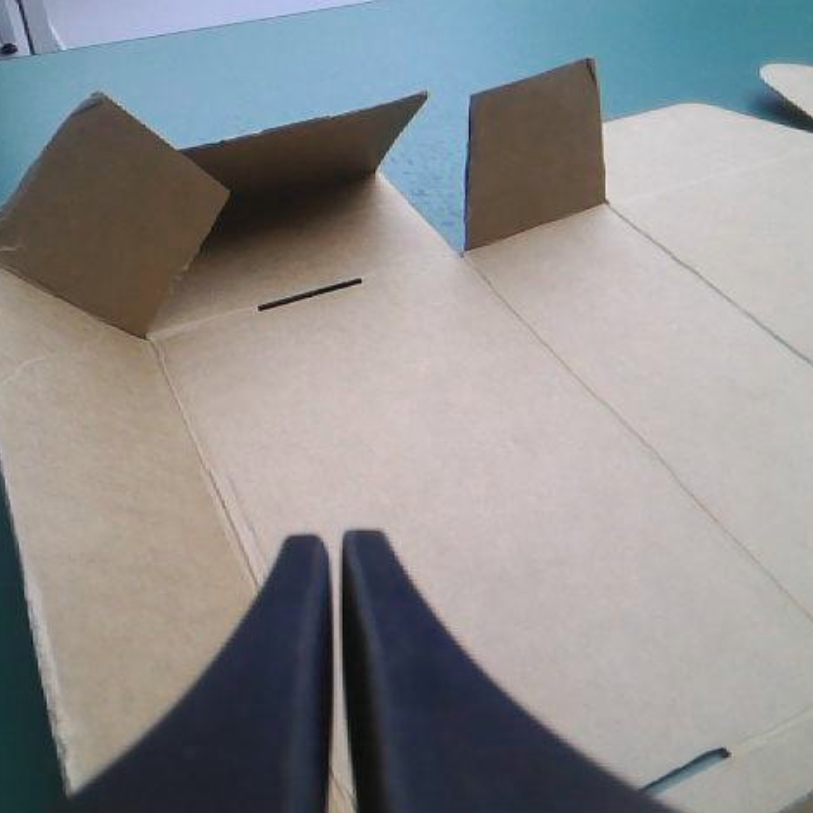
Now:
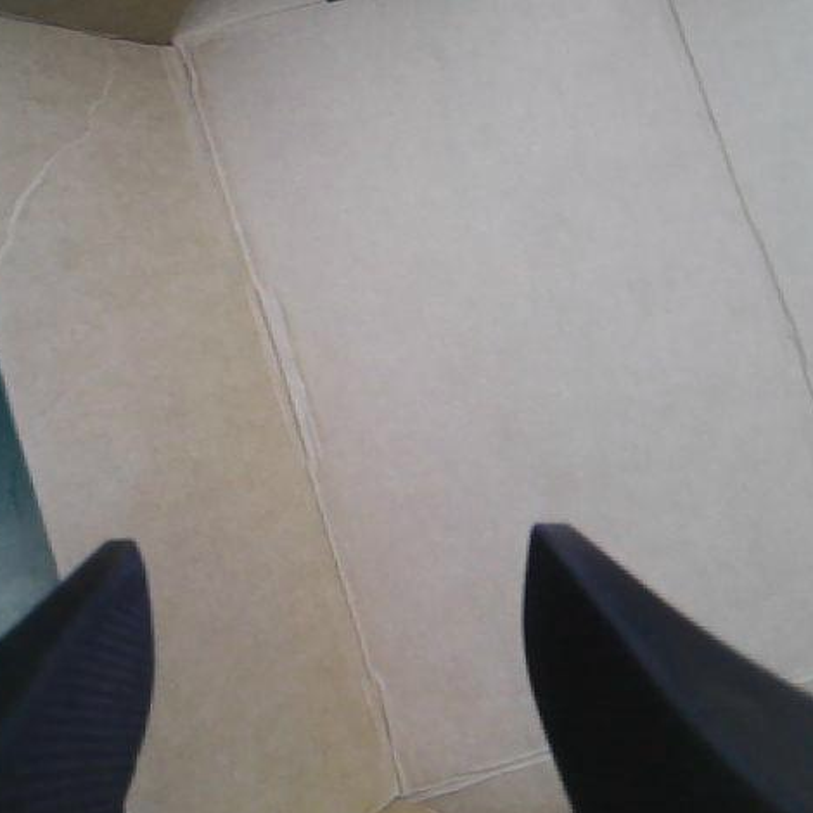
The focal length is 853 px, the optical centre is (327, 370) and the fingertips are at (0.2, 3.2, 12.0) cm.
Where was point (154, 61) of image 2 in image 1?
[133, 342]
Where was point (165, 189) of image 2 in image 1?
[137, 398]
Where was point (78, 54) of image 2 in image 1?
[80, 318]
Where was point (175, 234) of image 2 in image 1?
[143, 421]
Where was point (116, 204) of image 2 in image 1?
[98, 391]
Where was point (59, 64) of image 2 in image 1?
[66, 317]
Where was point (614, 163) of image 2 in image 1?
[483, 370]
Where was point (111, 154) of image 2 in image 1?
[97, 368]
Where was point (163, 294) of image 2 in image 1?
[131, 446]
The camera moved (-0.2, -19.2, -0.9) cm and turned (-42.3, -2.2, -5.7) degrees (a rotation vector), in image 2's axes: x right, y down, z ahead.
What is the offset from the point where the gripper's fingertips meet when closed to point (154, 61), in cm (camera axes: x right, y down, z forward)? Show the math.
Same point in image 1: (133, 342)
Lens distortion: small
Without the rotation = (133, 342) rotated by (42.3, 2.2, 5.7) degrees = (144, -484)
Shift in y = -484 - 61 = -545 px
Pixels from centre = -484 - 370 = -854 px
Depth = (focal length * move down - pixels from centre * move ahead) / shift = (853 * (-19.2) - (-854) * (-0.9)) / (-545) = (-16377.6 - 768.6) / (-545) = -17146.2 / (-545) = 31.5 cm
Right of the camera = (x - centre x) * depth / focal length = (154 - 327) * 31.5 / 853 = -6.4 cm
Down from the camera = (y - centre y) * depth / focal length = (61 - 370) * 31.5 / 853 = -11.4 cm
Offset = (right, down, depth) - fingertips = (-6.4, -11.4, 31.5) - (0.2, 3.2, 12.0) = (-6.6, -14.6, 19.5) cm
Would the fingertips close on that exact spot? no
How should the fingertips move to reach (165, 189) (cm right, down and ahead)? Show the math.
Same point in image 1: (137, 398)
Lens distortion: small
Without the rotation = (137, 398) rotated by (42.3, 2.2, 5.7) degrees = (154, -380)
Shift in y = -380 - 189 = -569 px
Pixels from centre = -380 - 370 = -750 px
Depth = (focal length * move down - pixels from centre * move ahead) / shift = (853 * (-19.2) - (-750) * (-0.9)) / (-569) = (-16377.6 - 675) / (-569) = -17052.6 / (-569) = 30.0 cm
Right of the camera = (x - centre x) * depth / focal length = (165 - 327) * 30.0 / 853 = -5.7 cm
Down from the camera = (y - centre y) * depth / focal length = (189 - 370) * 30.0 / 853 = -6.4 cm
Offset = (right, down, depth) - fingertips = (-5.7, -6.4, 30.0) - (0.2, 3.2, 12.0) = (-5.9, -9.6, 18.0) cm
Would the fingertips close on that exact spot? no
